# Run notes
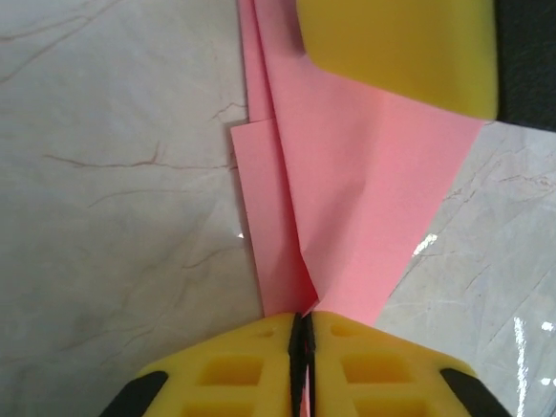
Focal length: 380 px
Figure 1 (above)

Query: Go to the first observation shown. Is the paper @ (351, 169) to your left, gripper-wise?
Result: no
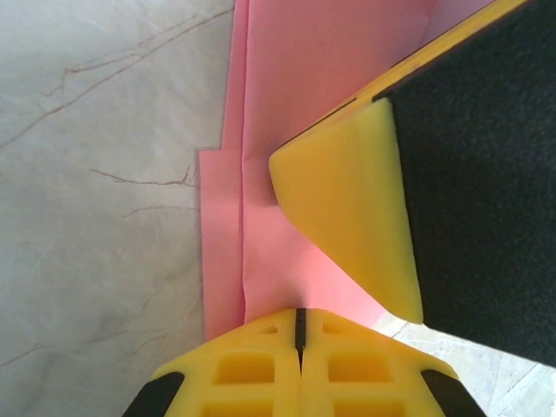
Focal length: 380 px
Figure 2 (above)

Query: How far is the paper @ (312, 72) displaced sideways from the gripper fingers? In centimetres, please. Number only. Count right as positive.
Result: 0.3
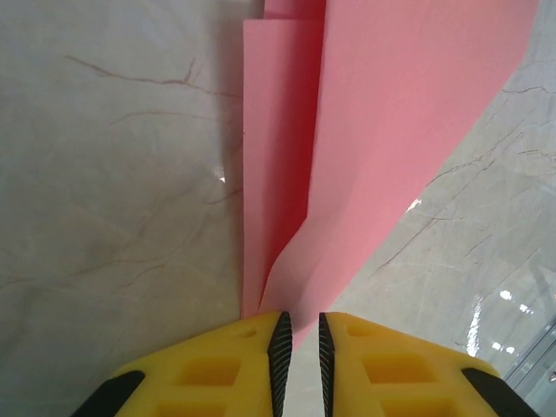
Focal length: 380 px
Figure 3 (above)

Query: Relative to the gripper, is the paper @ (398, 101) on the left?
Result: no
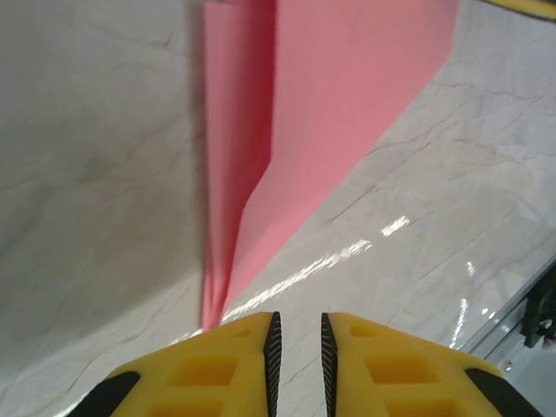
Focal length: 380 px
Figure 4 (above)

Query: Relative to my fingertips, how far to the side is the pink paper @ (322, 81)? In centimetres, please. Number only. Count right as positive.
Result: 0.7
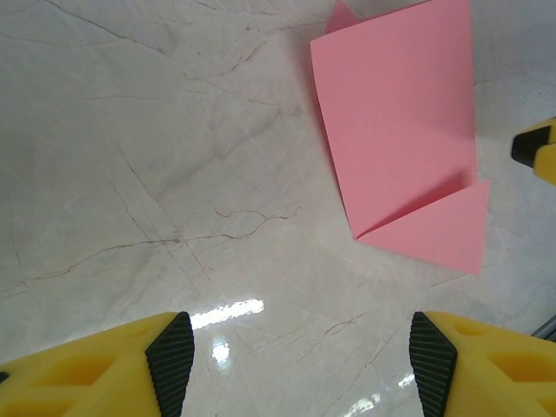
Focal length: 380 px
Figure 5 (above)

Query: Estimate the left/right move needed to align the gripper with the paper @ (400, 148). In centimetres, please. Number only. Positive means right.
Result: 5.4
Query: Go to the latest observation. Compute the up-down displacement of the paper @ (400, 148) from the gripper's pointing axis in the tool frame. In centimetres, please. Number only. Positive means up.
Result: 0.3
